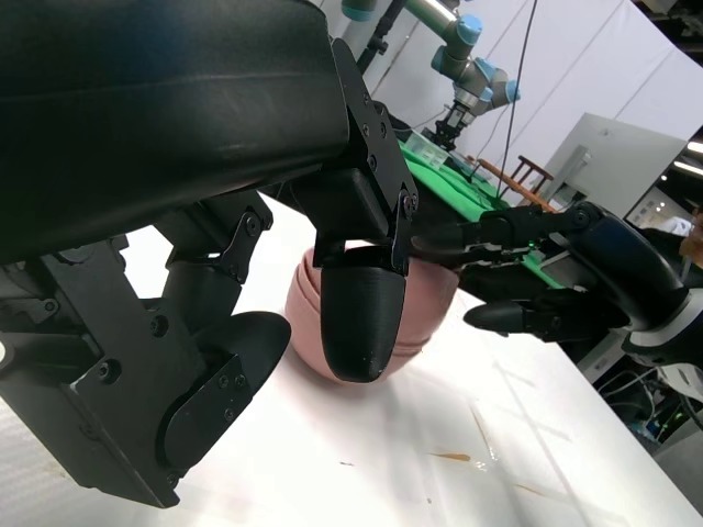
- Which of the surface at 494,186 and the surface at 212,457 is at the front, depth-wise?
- the surface at 212,457
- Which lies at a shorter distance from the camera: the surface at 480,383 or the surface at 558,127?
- the surface at 480,383
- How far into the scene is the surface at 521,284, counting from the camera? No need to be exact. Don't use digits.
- one hundred fourteen centimetres
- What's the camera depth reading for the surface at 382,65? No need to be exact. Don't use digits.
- one hundred ninety-one centimetres
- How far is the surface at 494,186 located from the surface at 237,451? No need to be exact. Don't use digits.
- one hundred sixty-eight centimetres
